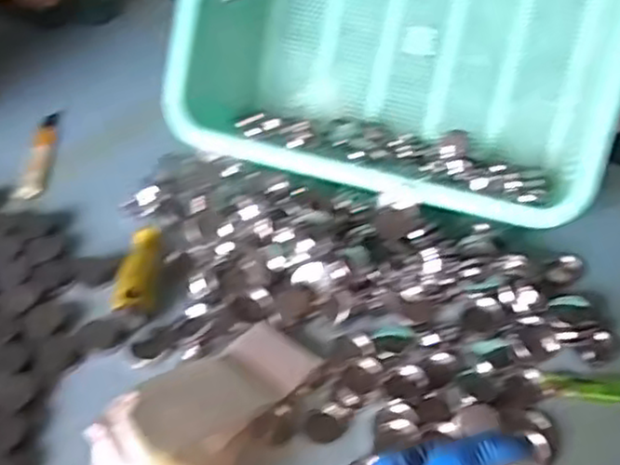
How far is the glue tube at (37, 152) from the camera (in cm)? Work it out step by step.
Edge pixels: (57, 112), (24, 202)
Physical span: about 9.9 cm
Apparent span = sqrt((57 - 24)^2 + (202 - 112)^2) = 96 px
Focal length: about 720 px
Depth = focal length * physical span / apparent span = 720 * 9.9 / 96 = 74.2 cm
